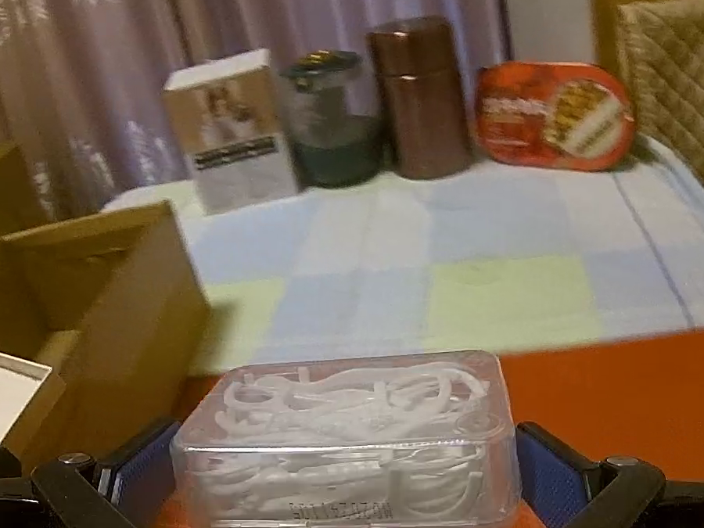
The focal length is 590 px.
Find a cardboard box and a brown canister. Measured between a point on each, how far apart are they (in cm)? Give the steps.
Cardboard box: at (220, 105), depth ≈ 69.1 cm
Brown canister: at (416, 55), depth ≈ 65.4 cm
Difference across the image ≈ 24.4 cm
Depth difference = 69.1 − 65.4 = 3.7 cm
Distance = √(difference across the image² + depth difference²) = √(24.4² + 3.7²) = 24.7 cm
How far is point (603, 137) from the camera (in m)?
0.632
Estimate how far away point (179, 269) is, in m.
0.520
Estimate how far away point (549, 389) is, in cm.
40.6
